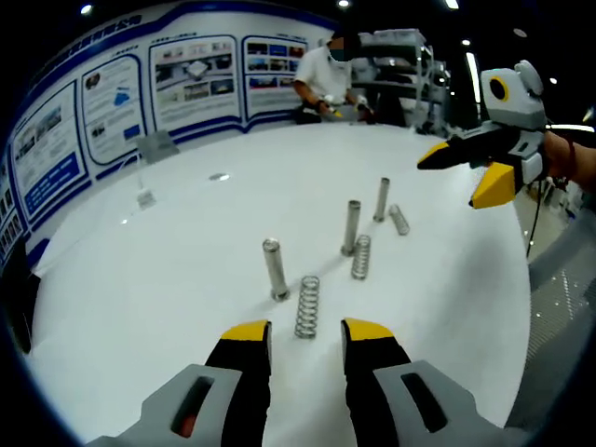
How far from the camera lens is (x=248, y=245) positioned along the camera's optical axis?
8.60 inches

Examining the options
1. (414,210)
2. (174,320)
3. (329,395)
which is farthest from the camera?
(414,210)

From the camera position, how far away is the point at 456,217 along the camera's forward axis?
251 mm

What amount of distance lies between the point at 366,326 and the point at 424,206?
26.9 cm

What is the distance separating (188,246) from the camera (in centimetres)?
21.9

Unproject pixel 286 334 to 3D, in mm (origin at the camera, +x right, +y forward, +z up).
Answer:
(-12, 133, -80)

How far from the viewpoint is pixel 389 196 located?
306 mm

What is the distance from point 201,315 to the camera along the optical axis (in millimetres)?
144

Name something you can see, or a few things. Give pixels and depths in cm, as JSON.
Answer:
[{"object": "posters", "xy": [191, 79], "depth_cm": 131.5}]

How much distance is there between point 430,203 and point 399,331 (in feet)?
0.823

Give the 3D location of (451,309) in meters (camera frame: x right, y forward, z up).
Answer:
(0.136, 0.131, -0.074)

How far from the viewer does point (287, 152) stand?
1.826 feet

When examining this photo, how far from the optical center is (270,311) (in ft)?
0.493

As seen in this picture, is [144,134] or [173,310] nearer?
[173,310]

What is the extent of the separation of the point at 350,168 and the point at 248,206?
10.01 inches

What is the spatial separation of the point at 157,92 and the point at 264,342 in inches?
86.65

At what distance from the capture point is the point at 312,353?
0.119 meters

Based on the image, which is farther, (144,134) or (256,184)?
(144,134)
